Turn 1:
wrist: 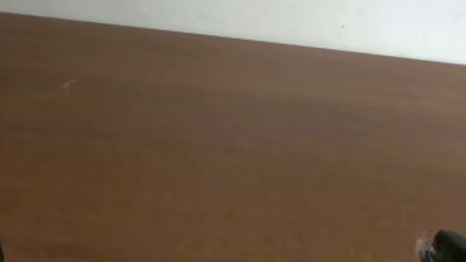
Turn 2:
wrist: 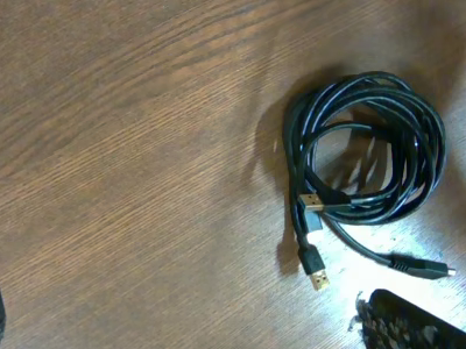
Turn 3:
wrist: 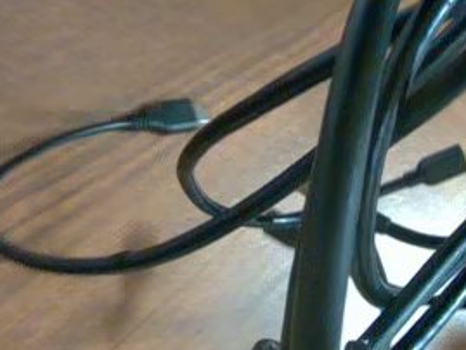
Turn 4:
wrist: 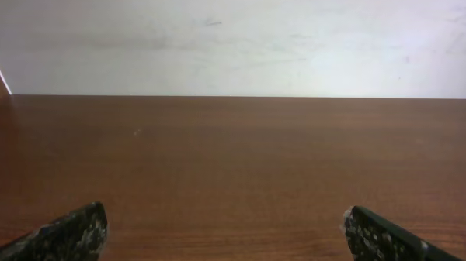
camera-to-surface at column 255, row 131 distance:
48cm.
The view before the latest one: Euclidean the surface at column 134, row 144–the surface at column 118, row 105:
3cm.
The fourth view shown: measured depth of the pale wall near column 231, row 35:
56cm.
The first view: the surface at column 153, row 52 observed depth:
55cm.
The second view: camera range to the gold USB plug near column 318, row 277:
29cm.
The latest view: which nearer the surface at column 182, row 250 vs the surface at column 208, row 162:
The surface at column 182, row 250.
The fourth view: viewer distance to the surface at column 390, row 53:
58cm.
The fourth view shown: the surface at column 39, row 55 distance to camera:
58cm.
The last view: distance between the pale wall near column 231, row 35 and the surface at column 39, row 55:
45cm.
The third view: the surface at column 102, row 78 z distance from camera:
36cm.
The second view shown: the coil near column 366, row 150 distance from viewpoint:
32cm.
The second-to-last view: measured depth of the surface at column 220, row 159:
37cm.
